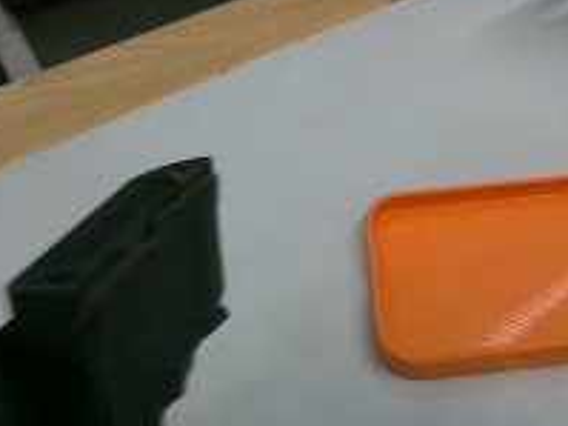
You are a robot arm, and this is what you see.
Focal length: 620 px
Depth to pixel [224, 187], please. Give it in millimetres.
270 millimetres
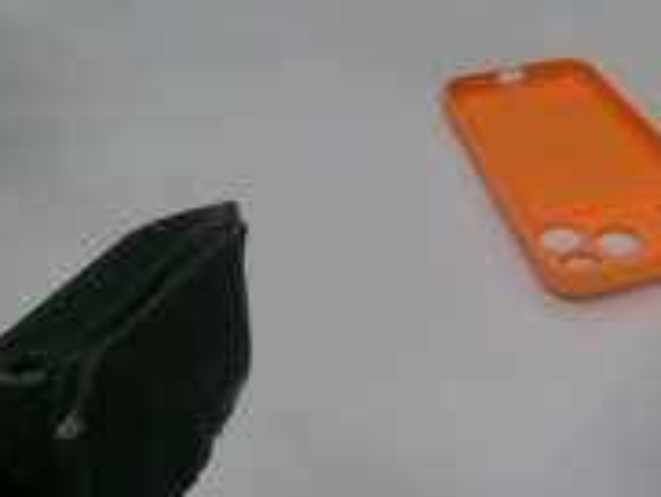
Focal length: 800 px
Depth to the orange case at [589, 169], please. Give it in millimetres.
304 millimetres
